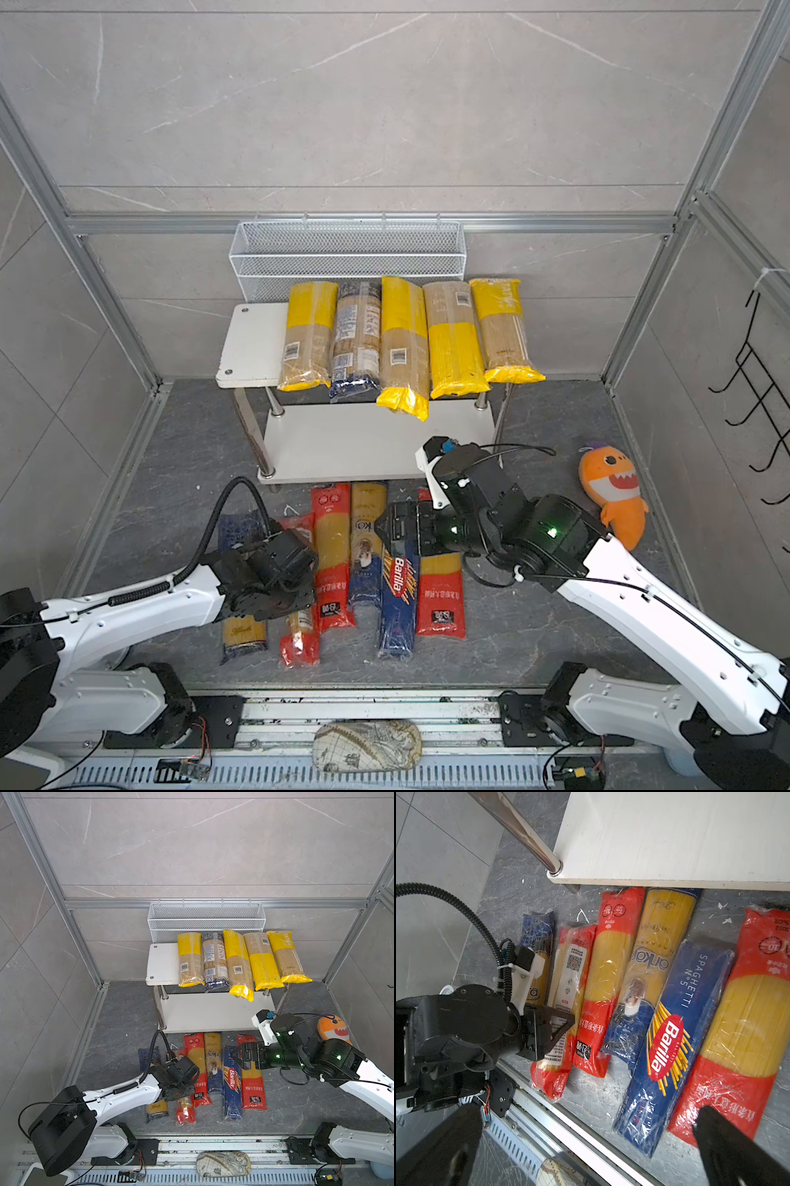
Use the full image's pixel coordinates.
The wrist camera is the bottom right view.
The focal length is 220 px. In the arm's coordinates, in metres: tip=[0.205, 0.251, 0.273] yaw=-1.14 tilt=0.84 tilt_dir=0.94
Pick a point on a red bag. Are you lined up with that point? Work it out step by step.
Red bag: pixel (606, 967)
Where the gripper would land if lowered vertically: (669, 1068)
Offset right in the image ≈ -0.084 m
Offset up in the image ≈ 0.140 m
Image right, in the arm's axes = (cos(yaw), sin(yaw)) = (cos(-1.14), sin(-1.14)) = (0.418, -0.909)
Image up, in the arm's axes = (-sin(yaw), cos(yaw)) = (0.909, 0.418)
Move = offset right · image right + offset up · image up = -0.084 · (0.418, -0.909) + 0.140 · (0.909, 0.418) = (0.092, 0.135) m
Target = tip + move = (0.205, 0.251) + (0.092, 0.135) = (0.297, 0.386) m
Length of the move = √(0.092² + 0.135²) = 0.163 m
Lined up (within 0.02 m)? 0.163 ≥ 0.02, so no
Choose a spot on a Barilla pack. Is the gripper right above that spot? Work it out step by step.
Barilla pack: pixel (679, 1029)
Where the gripper would land if lowered vertically: (669, 1068)
Offset right in the image ≈ 0.017 m
Offset up in the image ≈ 0.044 m
Image right, in the arm's axes = (cos(yaw), sin(yaw)) = (cos(-1.14), sin(-1.14)) = (0.418, -0.909)
Image up, in the arm's axes = (-sin(yaw), cos(yaw)) = (0.909, 0.418)
Move = offset right · image right + offset up · image up = 0.017 · (0.418, -0.909) + 0.044 · (0.909, 0.418) = (0.047, 0.003) m
Target = tip + move = (0.205, 0.251) + (0.047, 0.003) = (0.252, 0.254) m
Length of the move = √(0.047² + 0.003²) = 0.047 m
Lined up (within 0.02 m)? 0.047 ≥ 0.02, so no
